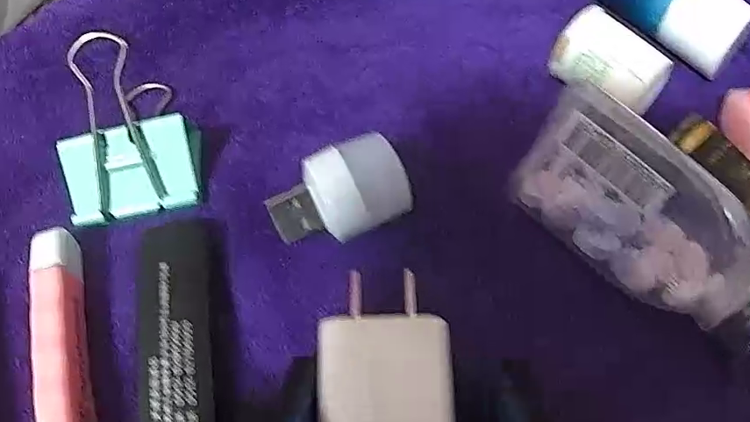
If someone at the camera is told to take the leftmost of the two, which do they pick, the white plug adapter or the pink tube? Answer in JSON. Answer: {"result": "the pink tube"}
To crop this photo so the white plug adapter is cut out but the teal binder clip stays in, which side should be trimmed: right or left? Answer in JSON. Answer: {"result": "right"}
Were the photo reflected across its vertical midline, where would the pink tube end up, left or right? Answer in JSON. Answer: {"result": "right"}
